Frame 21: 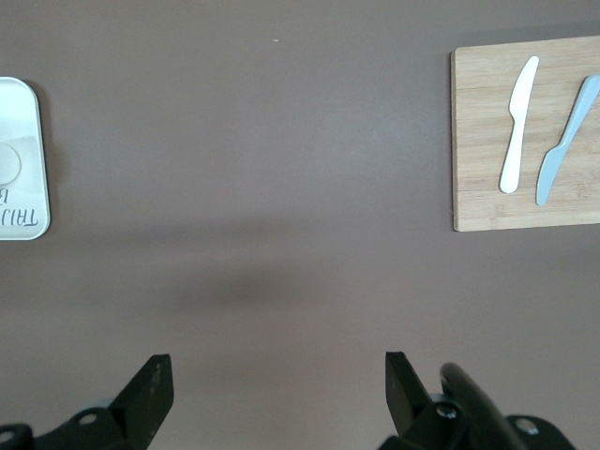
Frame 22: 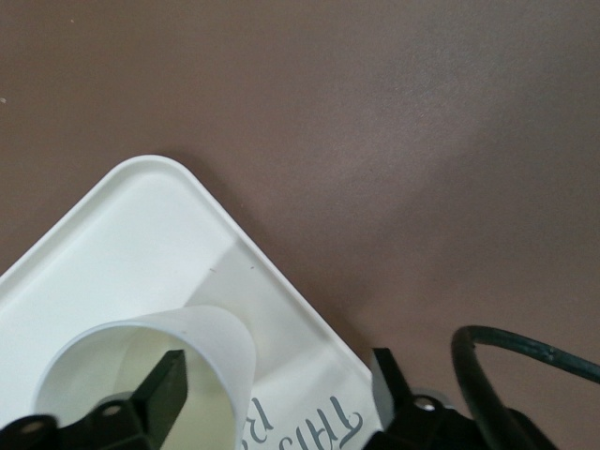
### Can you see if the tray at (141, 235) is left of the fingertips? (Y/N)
Y.

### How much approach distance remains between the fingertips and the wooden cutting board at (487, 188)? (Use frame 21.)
About 325 mm.

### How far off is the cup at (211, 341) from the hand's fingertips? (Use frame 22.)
About 35 mm.

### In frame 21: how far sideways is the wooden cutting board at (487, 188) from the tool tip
261 mm right.

